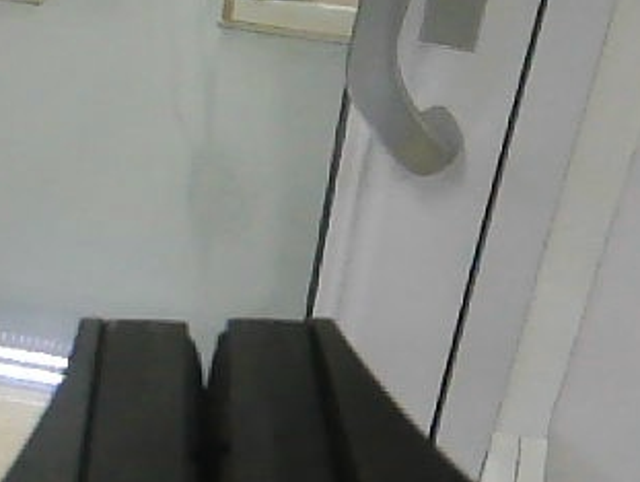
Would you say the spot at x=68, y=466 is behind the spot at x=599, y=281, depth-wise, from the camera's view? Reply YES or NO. NO.
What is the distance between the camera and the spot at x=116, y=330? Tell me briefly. 4 inches, roughly.
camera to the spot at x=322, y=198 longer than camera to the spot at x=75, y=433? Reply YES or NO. YES.
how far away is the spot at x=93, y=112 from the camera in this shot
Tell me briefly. Roughly 21 inches.
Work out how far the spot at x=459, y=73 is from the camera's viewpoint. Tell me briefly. Roughly 20 inches from the viewpoint.
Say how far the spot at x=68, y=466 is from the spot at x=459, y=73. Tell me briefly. Roughly 17 inches in a straight line.
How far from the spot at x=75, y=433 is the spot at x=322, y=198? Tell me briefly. Looks like 19 inches.
